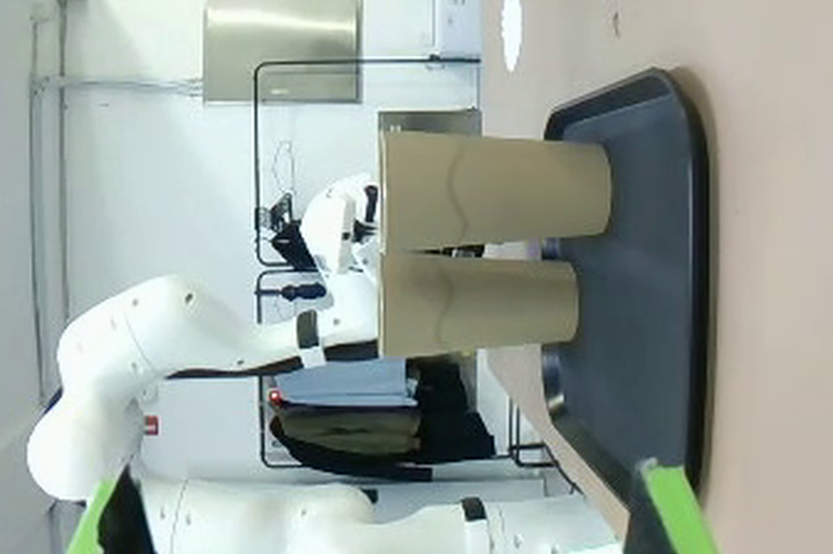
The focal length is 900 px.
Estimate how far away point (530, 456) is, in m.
4.226
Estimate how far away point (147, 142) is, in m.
4.250
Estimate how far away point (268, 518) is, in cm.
99.8
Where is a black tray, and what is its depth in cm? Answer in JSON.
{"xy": [626, 384], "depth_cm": 56.0}
